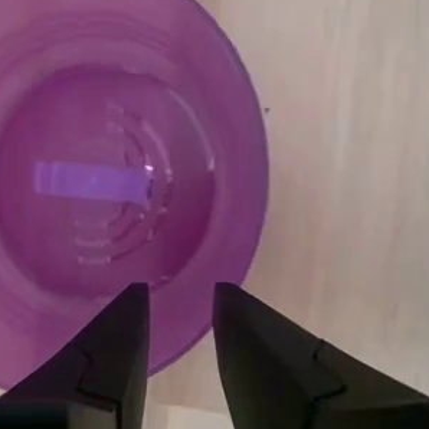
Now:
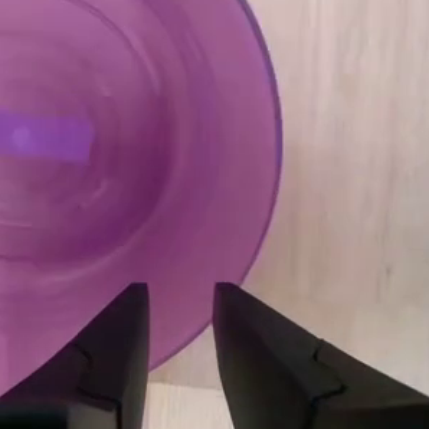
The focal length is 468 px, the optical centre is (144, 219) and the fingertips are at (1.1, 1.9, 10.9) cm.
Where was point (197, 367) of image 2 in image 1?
[215, 392]
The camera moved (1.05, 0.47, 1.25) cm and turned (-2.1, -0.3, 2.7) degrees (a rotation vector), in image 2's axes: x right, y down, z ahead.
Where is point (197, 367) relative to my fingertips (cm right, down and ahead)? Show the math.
Same point in image 1: (215, 392)
Lens distortion: small
With the camera's turn undone = (215, 392) rotated by (2.1, 0.3, -2.7) degrees = (224, 369)
Disparity in x = 224 - 197 = 27 px
Pixels from centre = 224 - 144 = 80 px
Depth = (focal length · move right - pixels from centre · move ahead) / disparity = (468 · 1.05 - 80 · 1.25) / 27 = (491.4 - 100) / 27 = 391.4 / 27 = 14.5 cm
Right of the camera = (x - centre x) · depth / focal length = (197 - 144) · 14.5 / 468 = 1.6 cm
Down from the camera = (y - centre y) · depth / focal length = (367 - 219) · 14.5 / 468 = 4.6 cm
From the fingertips = (right, down, depth) - fingertips = (1.6, 4.6, 14.5) - (1.1, 1.9, 10.9) = (0.5, 2.7, 3.6) cm
Between the fingers? no
